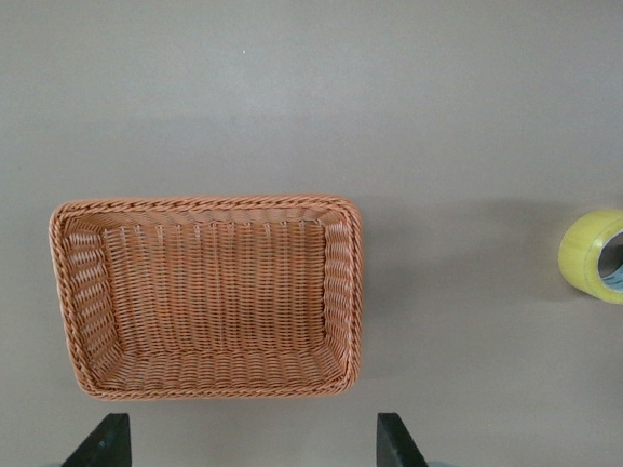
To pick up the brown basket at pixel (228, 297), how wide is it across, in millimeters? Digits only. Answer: 238
